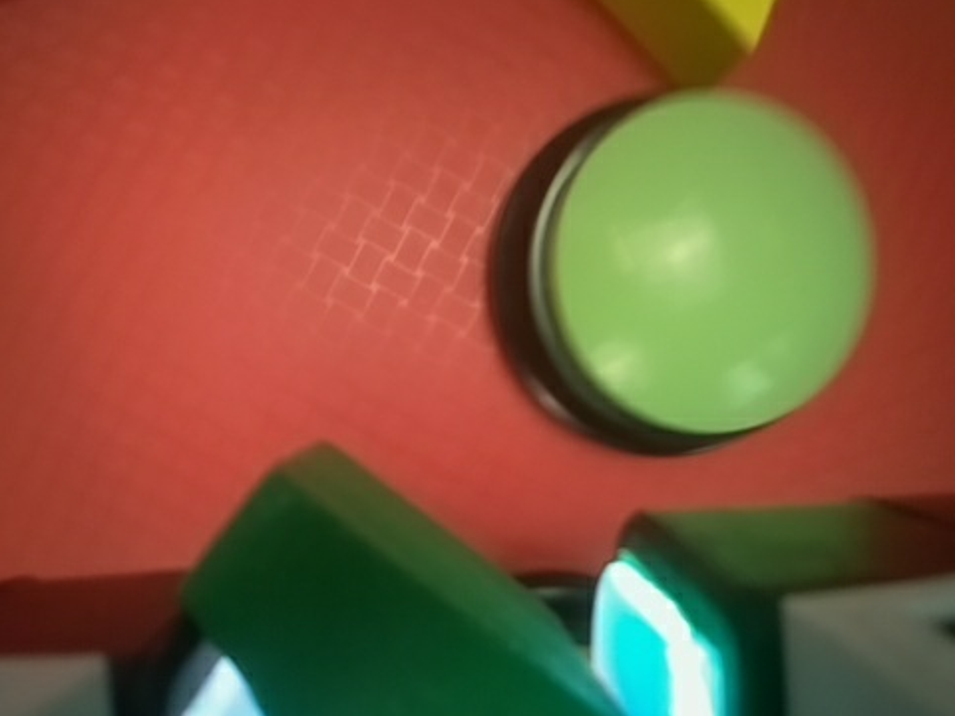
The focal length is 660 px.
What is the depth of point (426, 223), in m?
0.160
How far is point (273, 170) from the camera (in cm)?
15.6
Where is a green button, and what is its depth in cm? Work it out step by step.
Pixel: (707, 259)
Edge pixels: (591, 382), (828, 146)
Apparent size = √((828 - 591)² + (382 - 146)²) = 334 px
Physical size ≈ 6.9 cm
Depth = focal length × physical size / apparent size = 660 × 6.9 / 334 = 13.6 cm
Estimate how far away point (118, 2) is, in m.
0.149
